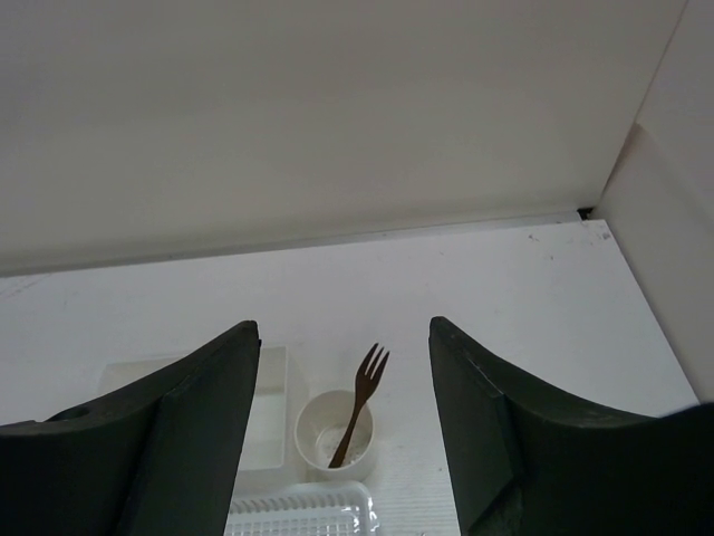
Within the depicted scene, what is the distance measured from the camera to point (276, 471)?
1.266 ft

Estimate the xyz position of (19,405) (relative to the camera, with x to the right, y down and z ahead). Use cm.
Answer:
(-43.0, 17.0, 55.2)

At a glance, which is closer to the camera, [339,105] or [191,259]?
[339,105]

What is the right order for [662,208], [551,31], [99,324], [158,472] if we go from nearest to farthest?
[158,472] → [551,31] → [662,208] → [99,324]

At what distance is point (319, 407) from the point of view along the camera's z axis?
0.445m

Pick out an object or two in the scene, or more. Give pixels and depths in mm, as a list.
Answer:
- brown fork (359,400): 418 mm
- round cup (334,438): 482 mm

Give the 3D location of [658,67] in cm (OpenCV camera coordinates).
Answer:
(33.9, -23.0, 49.3)

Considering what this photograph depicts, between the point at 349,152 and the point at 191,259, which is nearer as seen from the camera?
the point at 349,152

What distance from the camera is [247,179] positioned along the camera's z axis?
595 mm

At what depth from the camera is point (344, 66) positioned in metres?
0.476

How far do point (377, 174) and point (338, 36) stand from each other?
0.192 m

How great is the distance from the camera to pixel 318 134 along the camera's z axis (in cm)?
54.4

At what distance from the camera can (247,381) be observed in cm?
13.2

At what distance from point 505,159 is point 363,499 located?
0.449 m

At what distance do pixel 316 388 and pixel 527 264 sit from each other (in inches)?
12.85

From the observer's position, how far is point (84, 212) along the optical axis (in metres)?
0.632

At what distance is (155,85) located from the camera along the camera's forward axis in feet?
1.585

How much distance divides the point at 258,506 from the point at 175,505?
1.363 ft
